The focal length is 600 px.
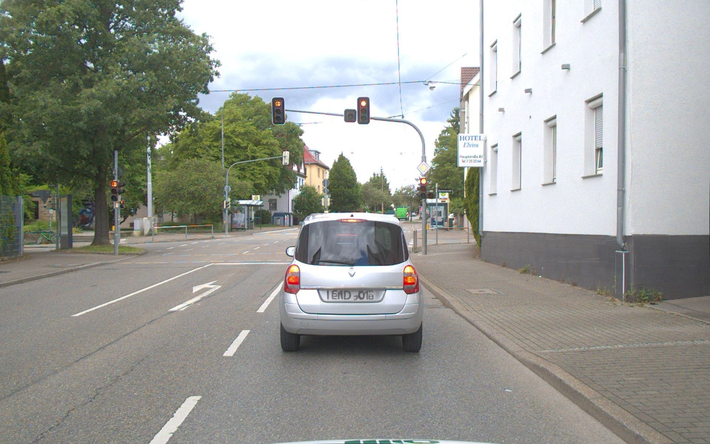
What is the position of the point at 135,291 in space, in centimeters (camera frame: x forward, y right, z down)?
(1293, -488, 152)

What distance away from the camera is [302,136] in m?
73.7

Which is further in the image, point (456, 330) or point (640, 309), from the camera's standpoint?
point (640, 309)

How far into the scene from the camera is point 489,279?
13.7 meters

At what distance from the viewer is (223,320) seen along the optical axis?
8802 millimetres

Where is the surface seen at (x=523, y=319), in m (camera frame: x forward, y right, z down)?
(8.69, 2.37, 1.40)

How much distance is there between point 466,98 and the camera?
147 ft

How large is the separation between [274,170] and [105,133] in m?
38.2

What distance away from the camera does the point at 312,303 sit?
6433 millimetres

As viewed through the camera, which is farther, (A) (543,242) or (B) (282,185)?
(B) (282,185)

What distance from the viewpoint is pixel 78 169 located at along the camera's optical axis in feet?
92.0

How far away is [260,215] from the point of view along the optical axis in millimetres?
75044

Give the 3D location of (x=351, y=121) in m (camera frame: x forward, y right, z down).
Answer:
(24.13, -0.36, -3.74)

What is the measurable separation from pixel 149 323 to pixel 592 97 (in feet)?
28.9

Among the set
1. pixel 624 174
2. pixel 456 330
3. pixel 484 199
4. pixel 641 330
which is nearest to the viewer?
pixel 641 330

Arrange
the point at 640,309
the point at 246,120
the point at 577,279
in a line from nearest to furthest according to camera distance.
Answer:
the point at 640,309
the point at 577,279
the point at 246,120

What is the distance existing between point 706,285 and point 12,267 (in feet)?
60.9

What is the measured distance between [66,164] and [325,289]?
24319 mm

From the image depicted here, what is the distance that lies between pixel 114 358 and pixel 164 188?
48.9m

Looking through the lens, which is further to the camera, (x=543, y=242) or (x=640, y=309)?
(x=543, y=242)

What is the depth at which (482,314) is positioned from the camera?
9.30 m

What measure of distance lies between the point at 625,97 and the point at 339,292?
649cm

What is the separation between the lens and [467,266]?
1705 centimetres
